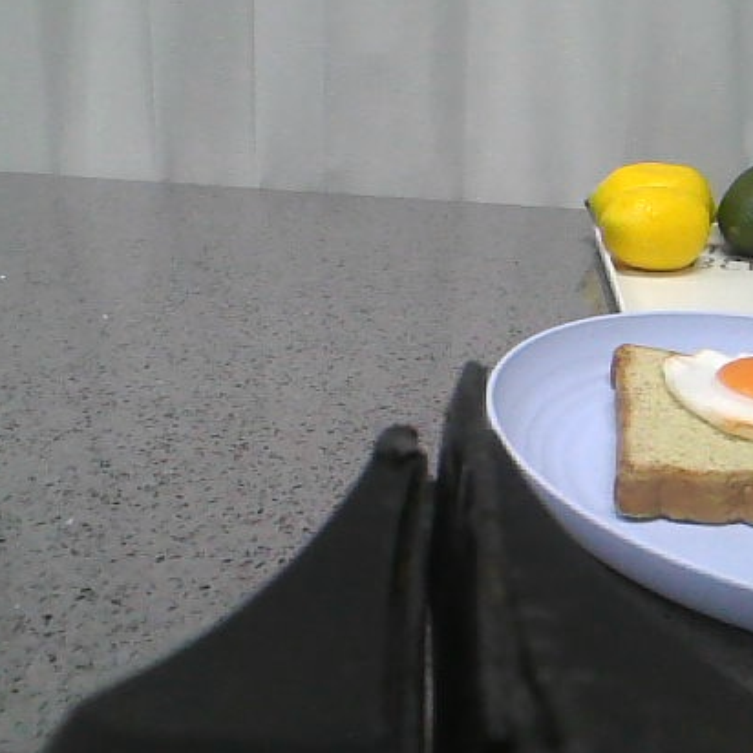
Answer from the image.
Edge to edge, the yellow lemon at 657,227 spans 68 millimetres.
The z-distance from the camera to the yellow lemon at 657,227 is 572 millimetres.
